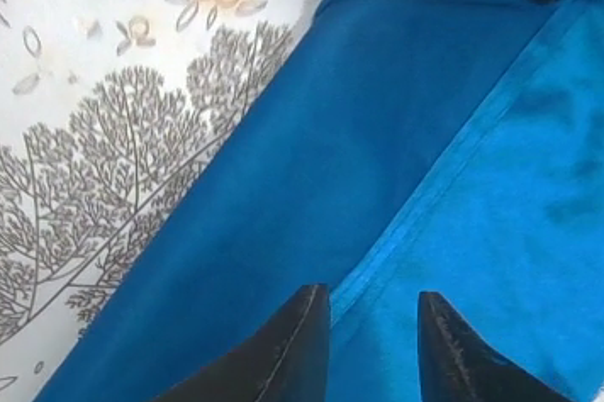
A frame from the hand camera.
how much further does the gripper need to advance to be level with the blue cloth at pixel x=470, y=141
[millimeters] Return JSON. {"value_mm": 88}
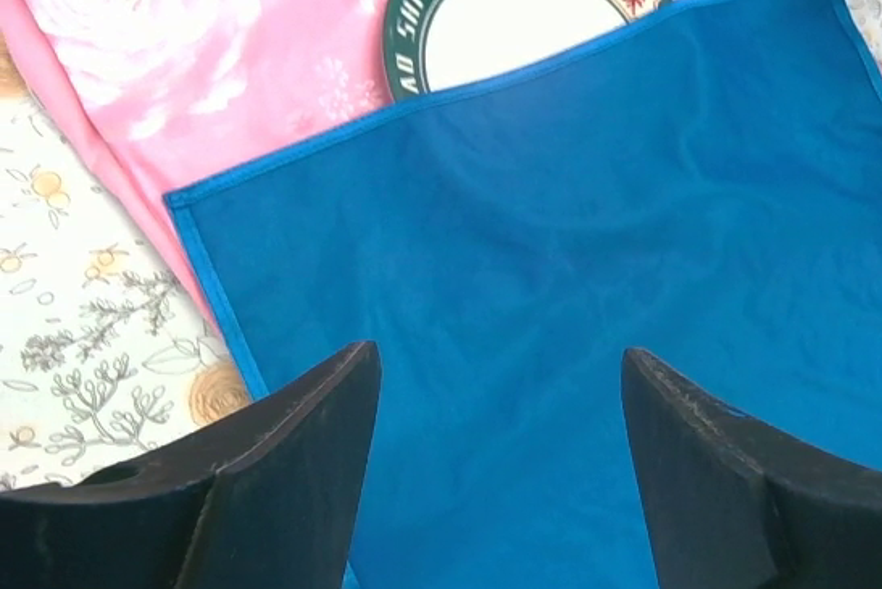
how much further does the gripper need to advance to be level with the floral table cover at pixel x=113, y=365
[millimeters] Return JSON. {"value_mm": 80}
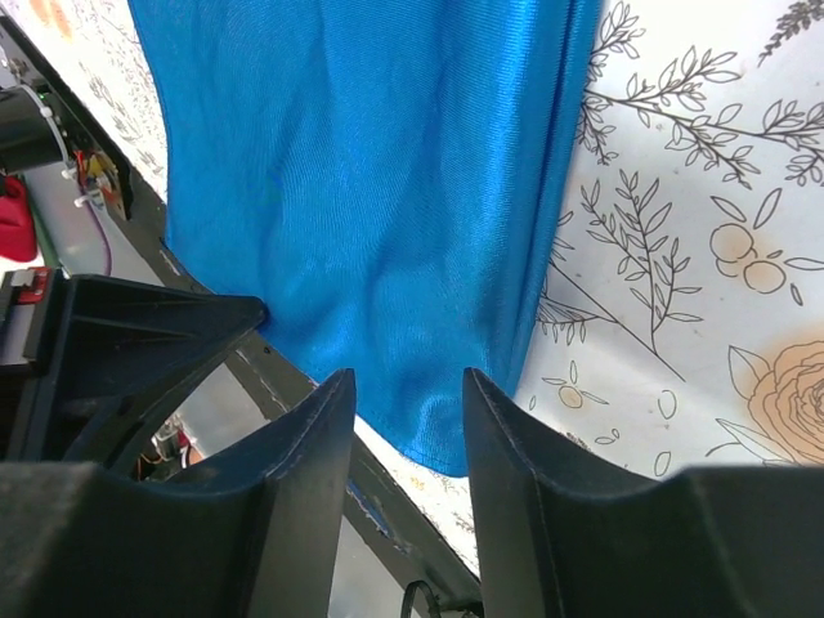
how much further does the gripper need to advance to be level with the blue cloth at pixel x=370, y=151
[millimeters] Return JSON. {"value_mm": 78}
